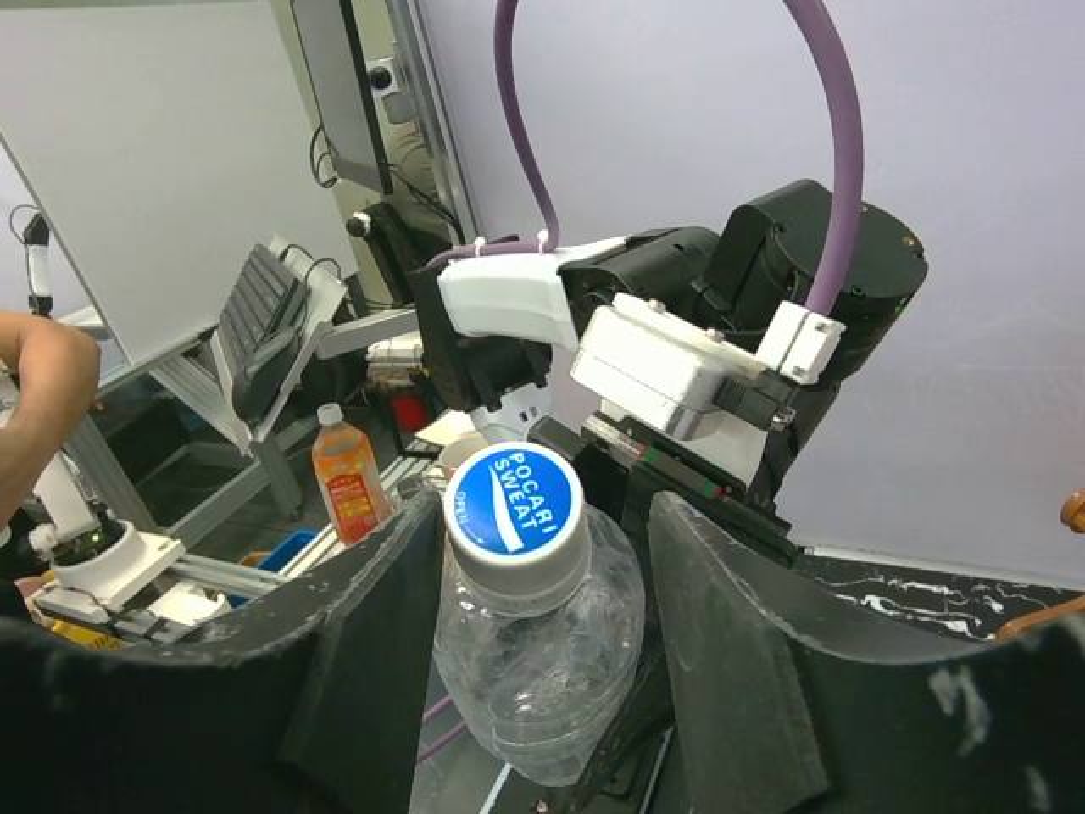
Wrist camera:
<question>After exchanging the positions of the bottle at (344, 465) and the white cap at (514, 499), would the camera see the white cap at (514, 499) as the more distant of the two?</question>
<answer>Yes.</answer>
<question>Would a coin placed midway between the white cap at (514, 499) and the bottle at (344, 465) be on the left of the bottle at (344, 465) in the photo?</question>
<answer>No.</answer>
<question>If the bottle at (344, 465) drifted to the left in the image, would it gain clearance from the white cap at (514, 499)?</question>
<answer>Yes.</answer>
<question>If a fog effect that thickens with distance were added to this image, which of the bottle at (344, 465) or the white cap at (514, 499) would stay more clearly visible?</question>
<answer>The white cap.</answer>
